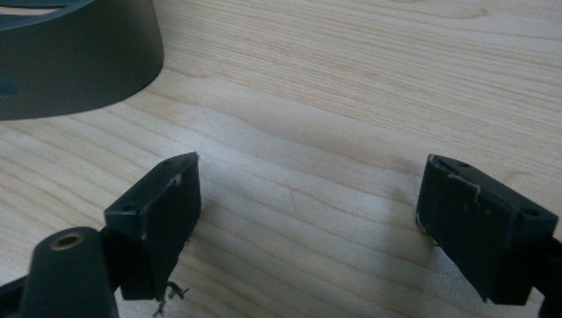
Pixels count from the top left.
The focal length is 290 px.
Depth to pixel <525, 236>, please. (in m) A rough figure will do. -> 0.06 metres.
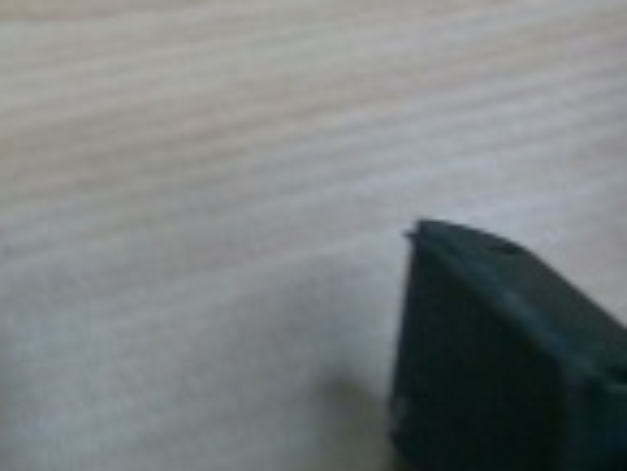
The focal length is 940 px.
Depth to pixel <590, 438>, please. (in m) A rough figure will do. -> 0.07 metres.
